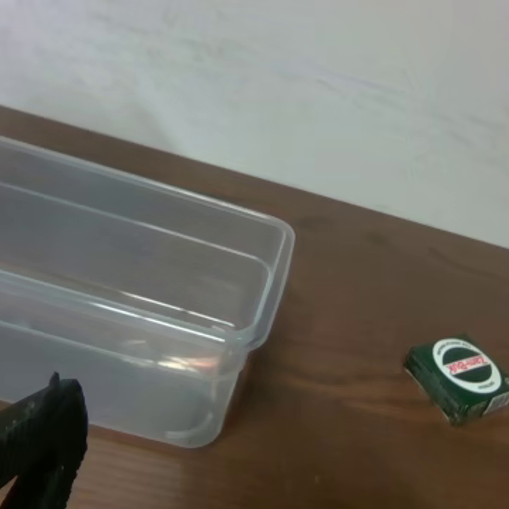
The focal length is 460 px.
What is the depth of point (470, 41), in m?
0.512
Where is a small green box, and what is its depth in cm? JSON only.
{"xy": [467, 386], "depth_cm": 33.5}
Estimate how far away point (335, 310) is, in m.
0.413
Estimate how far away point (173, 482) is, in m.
0.244
